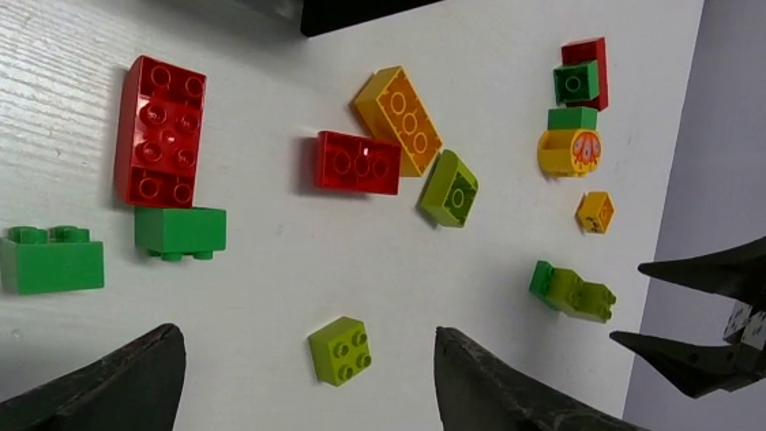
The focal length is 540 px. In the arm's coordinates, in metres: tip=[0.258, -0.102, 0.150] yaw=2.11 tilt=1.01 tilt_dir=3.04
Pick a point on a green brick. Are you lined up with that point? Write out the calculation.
Green brick: at (171, 235)
Going straight down, the gripper lands at: (111, 284)
Offset right in the image ≈ 0.014 m
Offset up in the image ≈ 0.024 m
Image right, in the arm's axes = (cos(yaw), sin(yaw)) = (cos(2.11), sin(2.11)) = (-0.513, 0.858)
Image up, in the arm's axes = (-sin(yaw), cos(yaw)) = (-0.858, -0.513)
Move = offset right * image right + offset up * image up = 0.014 * (-0.513, 0.858) + 0.024 * (-0.858, -0.513) = (-0.028, 0.000) m
New position = tip + move = (0.258, -0.102) + (-0.028, 0.000) = (0.230, -0.102) m
Length of the move = sqrt((-0.028)^2 + 0.000^2) = 0.028 m
Lined up (within 0.02 m)? 0.028 >= 0.02, so no
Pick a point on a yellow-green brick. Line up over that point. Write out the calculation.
Yellow-green brick: at (338, 347)
Going straight down, the gripper lands at: (111, 284)
Offset right in the image ≈ 0.126 m
Offset up in the image ≈ -0.049 m
Image right, in the arm's axes = (cos(yaw), sin(yaw)) = (cos(2.11), sin(2.11)) = (-0.513, 0.858)
Image up, in the arm's axes = (-sin(yaw), cos(yaw)) = (-0.858, -0.513)
Move = offset right * image right + offset up * image up = 0.126 * (-0.513, 0.858) + (-0.049) * (-0.858, -0.513) = (-0.023, 0.133) m
New position = tip + move = (0.258, -0.102) + (-0.023, 0.133) = (0.235, 0.031) m
Length of the move = sqrt((-0.023)^2 + 0.133^2) = 0.135 m
Lined up already (within 0.02 m)? 0.135 >= 0.02, so no
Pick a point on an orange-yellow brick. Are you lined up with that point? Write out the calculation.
Orange-yellow brick: at (389, 108)
Going straight down, the gripper lands at: (111, 284)
Offset right in the image ≈ 0.162 m
Offset up in the image ≈ 0.095 m
Image right, in the arm's axes = (cos(yaw), sin(yaw)) = (cos(2.11), sin(2.11)) = (-0.513, 0.858)
Image up, in the arm's axes = (-sin(yaw), cos(yaw)) = (-0.858, -0.513)
Move = offset right * image right + offset up * image up = 0.162 * (-0.513, 0.858) + 0.095 * (-0.858, -0.513) = (-0.165, 0.090) m
New position = tip + move = (0.258, -0.102) + (-0.165, 0.090) = (0.093, -0.012) m
Length of the move = sqrt((-0.165)^2 + 0.090^2) = 0.188 m
Lined up (within 0.02 m)? 0.188 >= 0.02, so no
